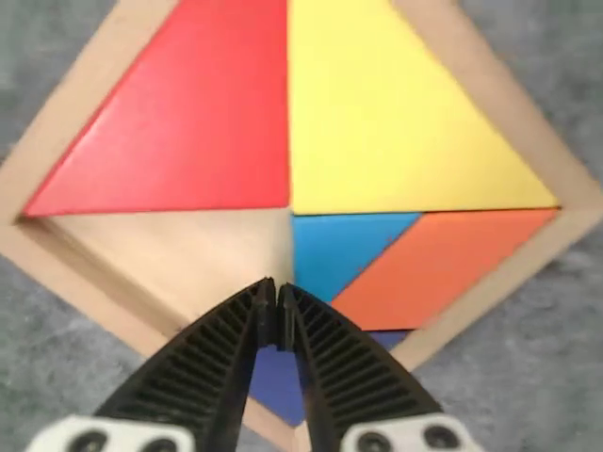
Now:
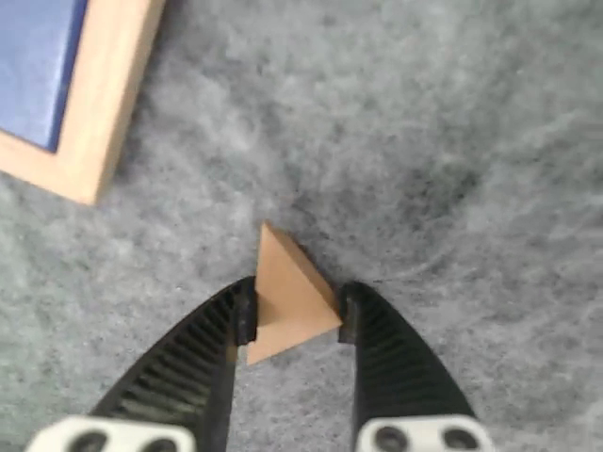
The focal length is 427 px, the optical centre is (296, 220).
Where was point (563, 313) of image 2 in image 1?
out of view
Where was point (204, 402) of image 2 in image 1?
on the gripper
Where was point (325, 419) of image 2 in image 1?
out of view
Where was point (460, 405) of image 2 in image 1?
on the gripper
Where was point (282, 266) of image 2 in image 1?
out of view
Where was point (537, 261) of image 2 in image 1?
out of view
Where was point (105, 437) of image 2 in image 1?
on the gripper
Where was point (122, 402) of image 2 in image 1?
on the gripper
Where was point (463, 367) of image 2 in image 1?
out of view
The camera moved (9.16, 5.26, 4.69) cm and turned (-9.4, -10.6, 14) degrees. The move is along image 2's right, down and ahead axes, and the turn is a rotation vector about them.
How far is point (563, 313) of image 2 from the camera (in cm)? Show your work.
Match in image 1: out of view, so can't triangulate
Depth ≈ 11.9 cm
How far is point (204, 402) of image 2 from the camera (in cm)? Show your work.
Match in image 1: it moves with the camera, so can't triangulate
Depth ≈ 8.3 cm
